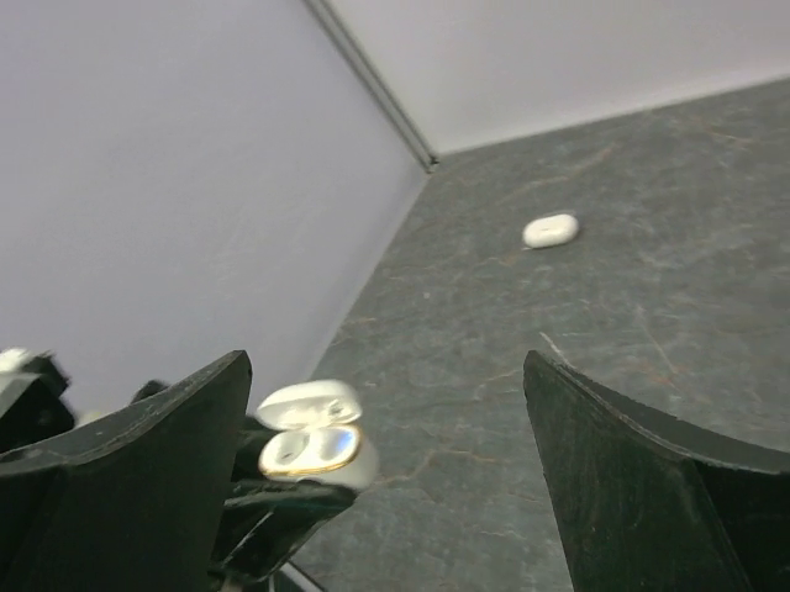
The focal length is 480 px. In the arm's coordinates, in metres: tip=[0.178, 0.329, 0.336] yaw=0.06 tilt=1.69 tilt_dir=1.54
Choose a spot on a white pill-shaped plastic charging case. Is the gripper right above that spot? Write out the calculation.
White pill-shaped plastic charging case: at (319, 447)
Where the gripper would land: below the picture
Error right in the picture: about -0.069 m
Error up in the picture: about 0.018 m
Picture right, in the arm's axes = (cos(yaw), sin(yaw)) = (cos(0.06), sin(0.06)) = (0.998, 0.060)
Picture up, in the arm's axes = (-sin(yaw), cos(yaw)) = (-0.060, 0.998)
Move = error right * picture right + error up * picture up = -0.069 * (0.998, 0.060) + 0.018 * (-0.060, 0.998) = (-0.070, 0.014) m
Goal = tip + move = (0.178, 0.329) + (-0.070, 0.014) = (0.108, 0.343) m
Length of the move = sqrt((-0.070)^2 + 0.014^2) = 0.071 m
Lined up (within 0.02 m)? 0.071 >= 0.02, so no
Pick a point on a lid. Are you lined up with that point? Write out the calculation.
Lid: at (319, 403)
Where the gripper would land: below the picture
Error right in the picture: about -0.066 m
Error up in the picture: about 0.037 m
Picture right, in the arm's axes = (cos(yaw), sin(yaw)) = (cos(0.06), sin(0.06)) = (0.998, 0.060)
Picture up, in the arm's axes = (-sin(yaw), cos(yaw)) = (-0.060, 0.998)
Move = error right * picture right + error up * picture up = -0.066 * (0.998, 0.060) + 0.037 * (-0.060, 0.998) = (-0.068, 0.033) m
Goal = tip + move = (0.178, 0.329) + (-0.068, 0.033) = (0.110, 0.362) m
Length of the move = sqrt((-0.068)^2 + 0.033^2) = 0.076 m
Lined up (within 0.02 m)? 0.076 >= 0.02, so no
